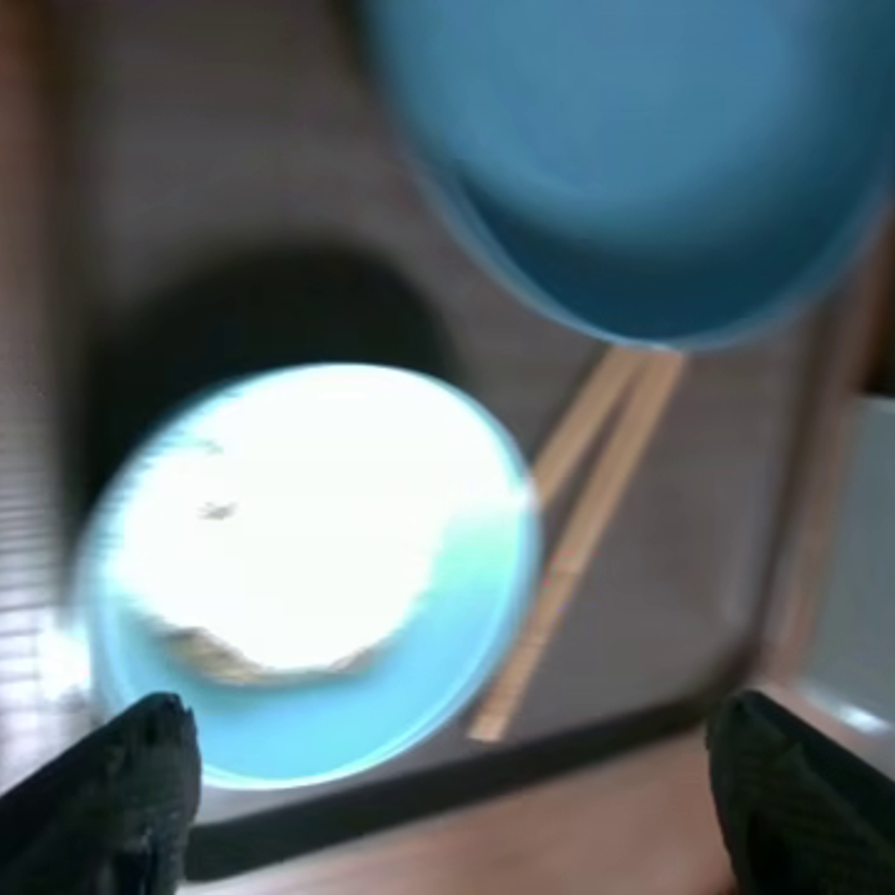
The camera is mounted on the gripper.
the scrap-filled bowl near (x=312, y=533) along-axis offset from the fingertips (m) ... 0.135
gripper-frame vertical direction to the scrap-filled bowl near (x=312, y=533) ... down
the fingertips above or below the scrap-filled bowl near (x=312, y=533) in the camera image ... below
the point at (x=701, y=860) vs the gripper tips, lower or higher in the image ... lower
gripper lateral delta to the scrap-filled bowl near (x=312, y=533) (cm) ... 4.0 left
